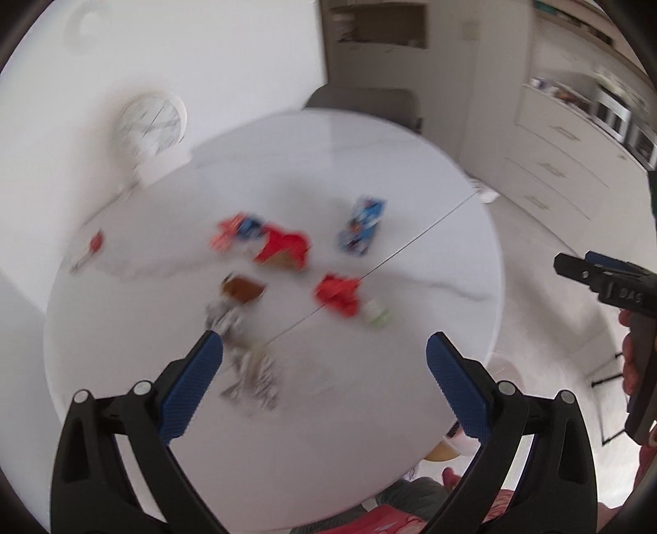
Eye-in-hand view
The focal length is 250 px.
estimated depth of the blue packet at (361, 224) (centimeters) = 40
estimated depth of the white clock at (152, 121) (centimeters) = 56
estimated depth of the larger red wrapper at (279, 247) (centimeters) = 39
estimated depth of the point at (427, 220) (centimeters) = 44
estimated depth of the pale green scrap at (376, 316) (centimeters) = 34
